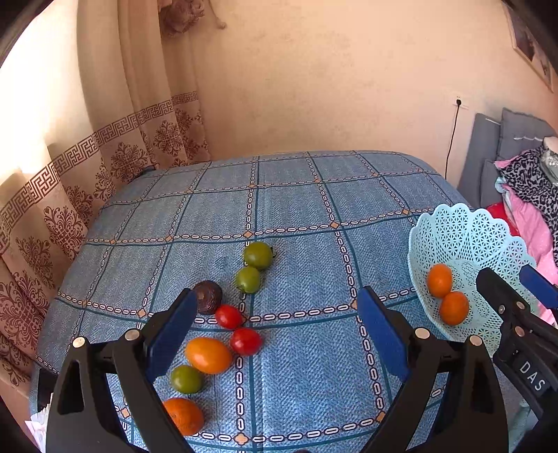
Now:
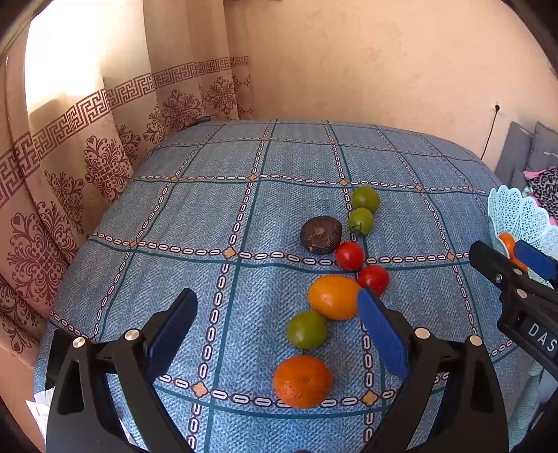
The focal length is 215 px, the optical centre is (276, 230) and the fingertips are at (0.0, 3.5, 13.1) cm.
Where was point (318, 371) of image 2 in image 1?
[183, 410]
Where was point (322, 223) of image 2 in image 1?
[203, 288]
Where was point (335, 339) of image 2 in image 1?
[213, 388]
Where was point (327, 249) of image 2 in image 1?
[207, 312]
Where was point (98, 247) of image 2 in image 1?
[62, 305]
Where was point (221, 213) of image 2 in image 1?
[141, 276]
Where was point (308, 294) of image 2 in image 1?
[187, 352]
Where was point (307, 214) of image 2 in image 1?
[205, 275]
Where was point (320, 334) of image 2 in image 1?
[194, 383]
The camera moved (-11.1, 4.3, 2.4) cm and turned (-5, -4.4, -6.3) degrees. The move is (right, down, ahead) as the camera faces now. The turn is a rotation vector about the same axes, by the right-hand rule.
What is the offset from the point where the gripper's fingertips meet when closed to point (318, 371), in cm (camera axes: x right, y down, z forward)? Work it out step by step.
Match in image 1: (183, 410)
Lens distortion: too large to triangulate
Depth by eye ≈ 11.3 cm
Right of the camera ≈ 2.6 cm
Down from the camera ≈ 8.9 cm
From the fingertips = (right, down, depth) − fingertips = (2.6, 8.9, 11.3) − (0.0, 3.5, 13.1) = (2.6, 5.4, -1.8) cm
Between the fingers? no
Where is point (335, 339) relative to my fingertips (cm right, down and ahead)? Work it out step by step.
Match in image 1: (213, 388)
Lens distortion: too large to triangulate
Depth by eye ≈ 15.1 cm
Right of the camera ≈ 4.7 cm
Down from the camera ≈ 8.7 cm
From the fingertips = (right, down, depth) − fingertips = (4.7, 8.7, 15.1) − (0.0, 3.5, 13.1) = (4.7, 5.2, 2.0) cm
Between the fingers? no
